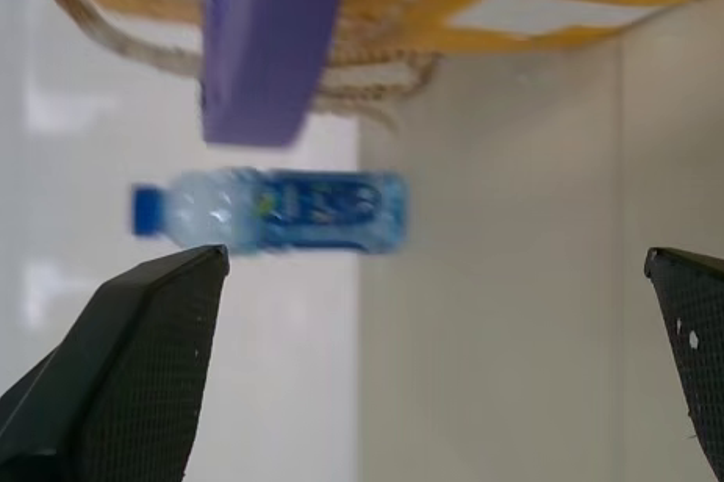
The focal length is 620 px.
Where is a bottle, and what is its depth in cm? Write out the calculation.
Position in the image: (250, 212)
Edges: (133, 212), (404, 212)
Apparent size = 404 - 133 = 271 px
True size ≈ 20.4 cm
Depth = focal length · true size / apparent size = 620 · 20.4 / 271 = 46.7 cm
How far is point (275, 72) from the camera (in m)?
0.151
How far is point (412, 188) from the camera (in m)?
0.504
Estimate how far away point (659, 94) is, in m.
0.239
